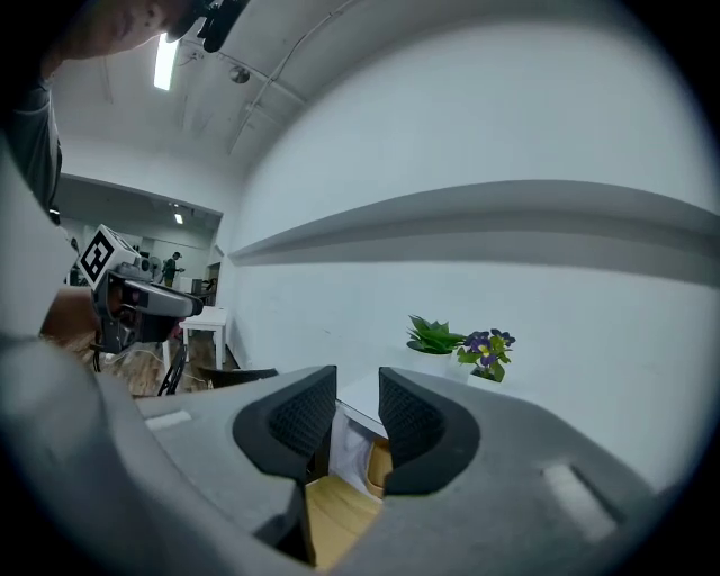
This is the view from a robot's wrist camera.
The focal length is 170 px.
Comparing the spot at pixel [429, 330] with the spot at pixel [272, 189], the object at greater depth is the spot at pixel [272, 189].
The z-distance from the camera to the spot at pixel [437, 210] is 0.48 metres.
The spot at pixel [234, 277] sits 2.13 metres from the camera.
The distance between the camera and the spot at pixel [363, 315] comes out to 0.67 metres.
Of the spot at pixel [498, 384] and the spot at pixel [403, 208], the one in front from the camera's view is the spot at pixel [498, 384].
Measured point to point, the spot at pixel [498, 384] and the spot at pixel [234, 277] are 2.81 metres apart.
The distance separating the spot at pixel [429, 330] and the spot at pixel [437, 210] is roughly 0.36 metres.
